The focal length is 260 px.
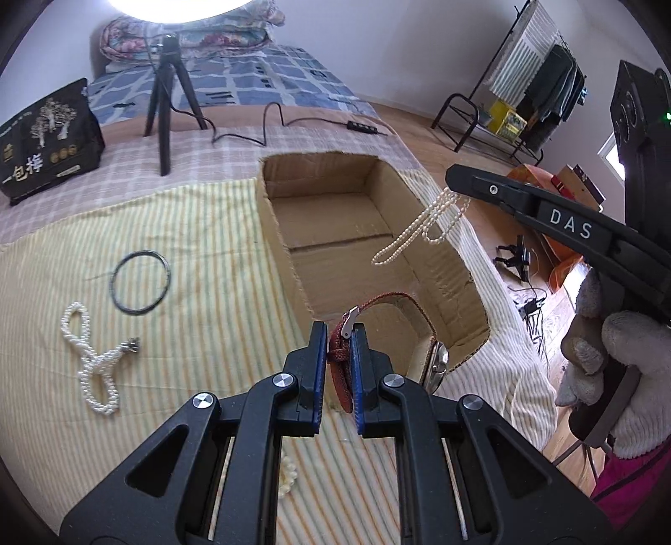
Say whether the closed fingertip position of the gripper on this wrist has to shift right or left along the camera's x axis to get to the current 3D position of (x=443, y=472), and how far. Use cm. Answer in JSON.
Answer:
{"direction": "right", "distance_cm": 2.5}

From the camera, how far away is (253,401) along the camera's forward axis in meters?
0.067

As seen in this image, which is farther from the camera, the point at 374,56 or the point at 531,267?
the point at 374,56

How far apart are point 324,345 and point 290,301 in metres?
0.130

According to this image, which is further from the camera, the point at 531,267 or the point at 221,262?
the point at 531,267

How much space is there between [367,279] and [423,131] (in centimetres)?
173.5

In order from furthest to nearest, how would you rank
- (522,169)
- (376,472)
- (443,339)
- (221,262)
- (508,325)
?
(522,169) > (508,325) > (443,339) > (221,262) > (376,472)

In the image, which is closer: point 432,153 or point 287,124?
point 287,124

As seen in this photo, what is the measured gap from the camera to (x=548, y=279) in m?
1.108

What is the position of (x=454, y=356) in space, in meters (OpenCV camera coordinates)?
(0.113, 0.088, 0.218)

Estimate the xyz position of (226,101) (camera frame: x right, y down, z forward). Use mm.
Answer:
(-251, -371, 464)

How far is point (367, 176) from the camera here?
34.1cm

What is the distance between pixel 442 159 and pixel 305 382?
1.626m

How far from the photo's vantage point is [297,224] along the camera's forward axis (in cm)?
28.8

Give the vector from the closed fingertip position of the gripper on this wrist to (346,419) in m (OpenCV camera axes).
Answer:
(0.009, 0.098, 0.064)

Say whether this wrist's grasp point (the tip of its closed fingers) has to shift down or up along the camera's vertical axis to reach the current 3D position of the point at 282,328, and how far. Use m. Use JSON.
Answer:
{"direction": "down", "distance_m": 0.023}

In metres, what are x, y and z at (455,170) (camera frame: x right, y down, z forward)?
(0.076, -0.060, 0.145)

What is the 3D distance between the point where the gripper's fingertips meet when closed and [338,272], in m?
0.143

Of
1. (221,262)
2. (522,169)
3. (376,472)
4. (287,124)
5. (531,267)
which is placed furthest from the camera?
(522,169)

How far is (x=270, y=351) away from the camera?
208 millimetres

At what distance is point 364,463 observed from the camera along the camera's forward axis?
6.83 inches

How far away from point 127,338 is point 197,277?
9.3 cm

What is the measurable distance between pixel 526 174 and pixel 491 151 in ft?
3.448

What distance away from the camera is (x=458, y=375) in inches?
9.66

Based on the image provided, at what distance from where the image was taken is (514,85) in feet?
4.021

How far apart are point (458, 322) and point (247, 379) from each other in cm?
22.1

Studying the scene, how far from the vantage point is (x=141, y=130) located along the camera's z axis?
31.7 cm
